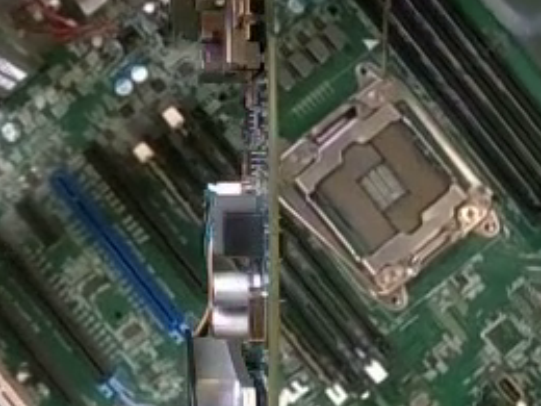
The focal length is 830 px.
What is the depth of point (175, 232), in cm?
38.5
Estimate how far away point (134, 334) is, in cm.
38.6
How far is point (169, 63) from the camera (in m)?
0.385
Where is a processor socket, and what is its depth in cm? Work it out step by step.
Pixel: (379, 184)
Endpoints: (324, 120), (436, 254)
Size in the image = √((436 − 324)² + (254 − 120)²) = 175 px
Physical size ≈ 8.1 cm
Depth = focal length × physical size / size in the image = 830 × 8.1 / 175 = 38.4 cm
